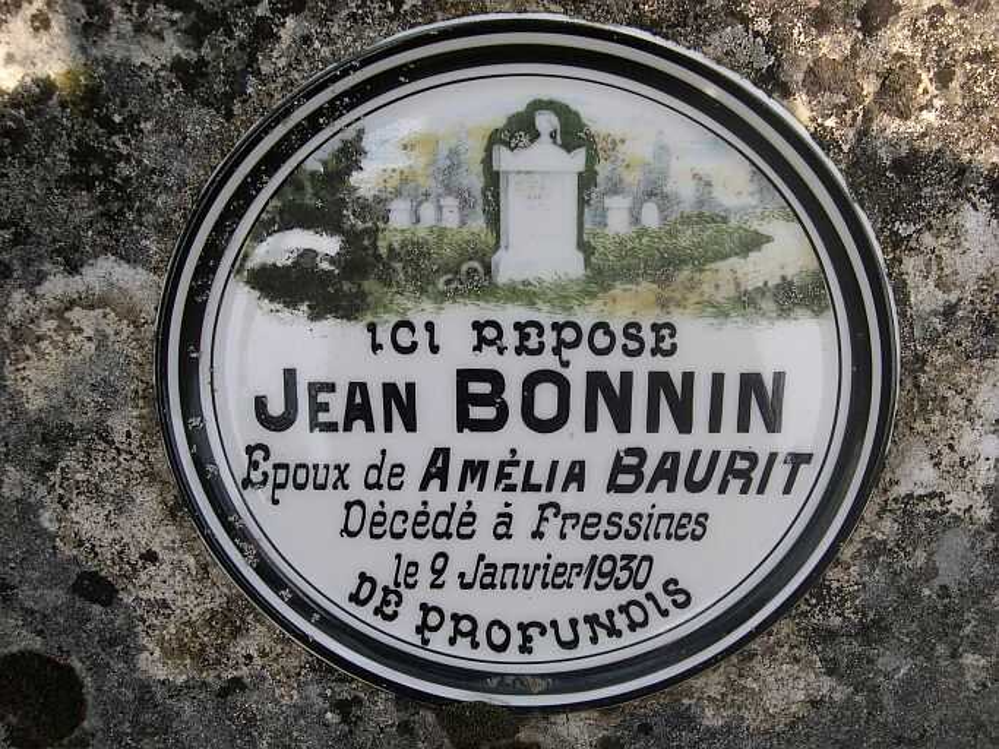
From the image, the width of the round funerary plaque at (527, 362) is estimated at 24.0 centimeters.
